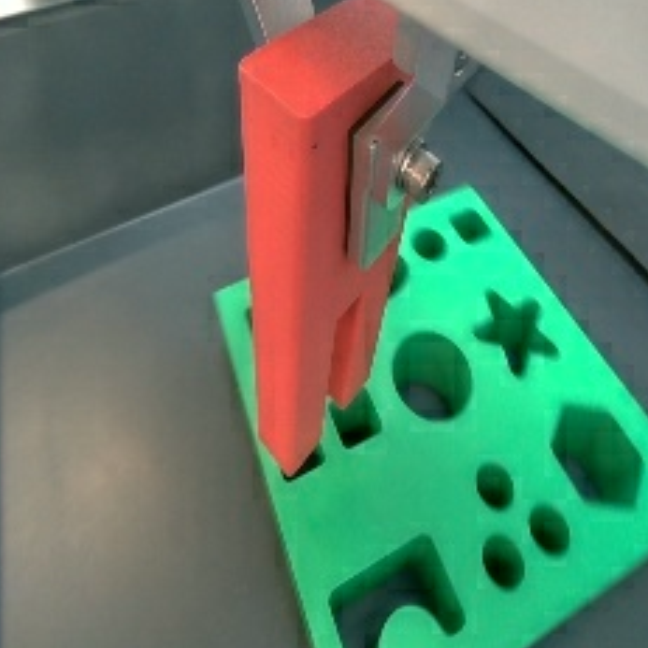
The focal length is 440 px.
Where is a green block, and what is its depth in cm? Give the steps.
Pixel: (492, 475)
Endpoints: (275, 511), (609, 370)
Apparent size = √((609 − 275)² + (511 − 370)²) = 363 px
True size ≈ 22.5 cm
Depth = focal length × true size ÷ apparent size = 440 × 22.5 ÷ 363 = 27.3 cm
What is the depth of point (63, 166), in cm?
38.3
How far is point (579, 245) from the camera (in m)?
0.410
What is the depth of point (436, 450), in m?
0.261
